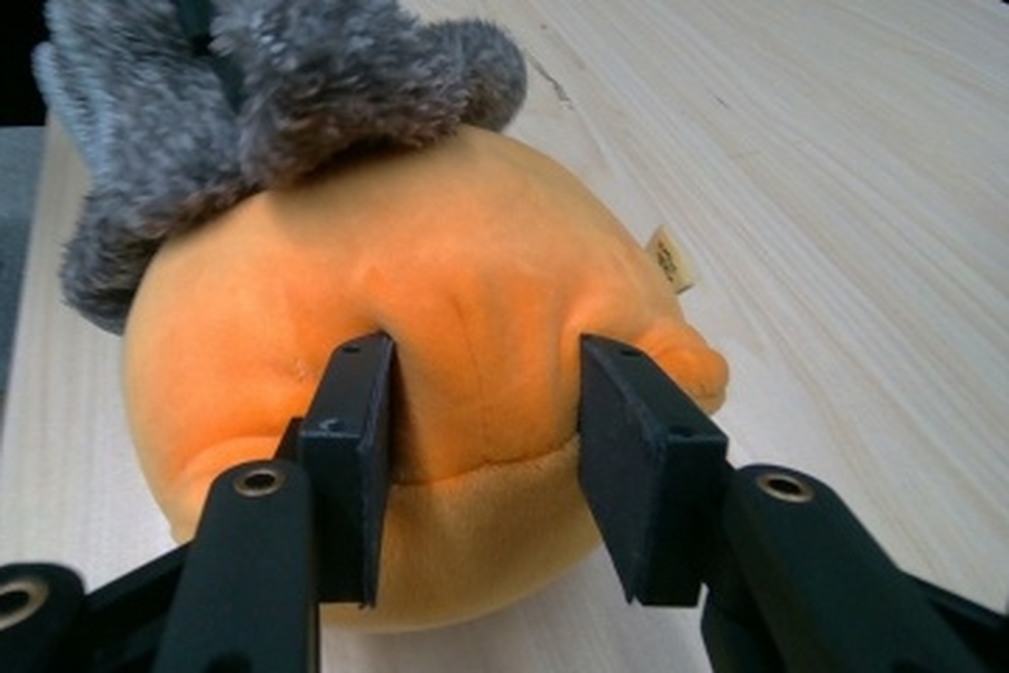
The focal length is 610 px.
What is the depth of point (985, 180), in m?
0.28
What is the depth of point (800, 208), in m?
0.27
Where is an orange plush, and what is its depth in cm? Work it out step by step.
Position in the image: (447, 245)
Opposite edges: (316, 174), (520, 596)
Size in the image = √((520 - 316)² + (596 - 174)²) = 469 px
True size ≈ 7.7 cm
Distance from the camera = focal length × true size / size in the image = 610 × 7.7 / 469 = 10.0 cm
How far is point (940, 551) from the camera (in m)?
0.17
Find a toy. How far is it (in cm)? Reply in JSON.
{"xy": [318, 208], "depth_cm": 9.7}
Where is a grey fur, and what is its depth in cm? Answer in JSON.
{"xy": [360, 77], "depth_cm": 9.1}
